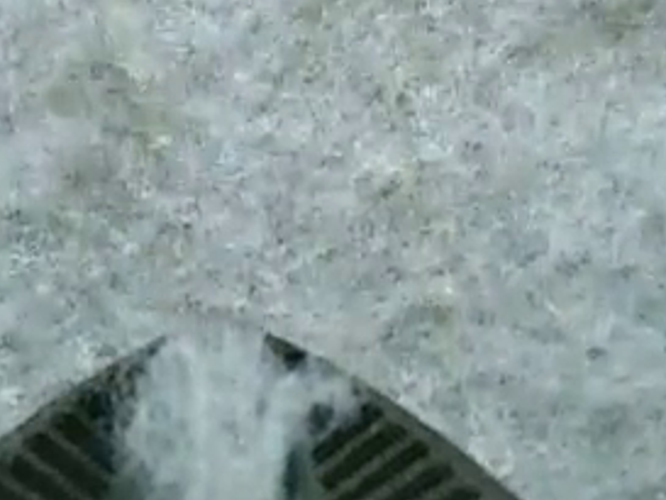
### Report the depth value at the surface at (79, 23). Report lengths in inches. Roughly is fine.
roughly 6 inches

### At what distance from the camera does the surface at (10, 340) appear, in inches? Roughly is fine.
roughly 6 inches

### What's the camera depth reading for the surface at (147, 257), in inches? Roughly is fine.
roughly 6 inches

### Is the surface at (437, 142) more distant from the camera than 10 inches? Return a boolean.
false

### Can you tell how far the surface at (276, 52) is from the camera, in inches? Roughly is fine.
roughly 6 inches

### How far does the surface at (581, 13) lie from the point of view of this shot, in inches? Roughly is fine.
roughly 6 inches

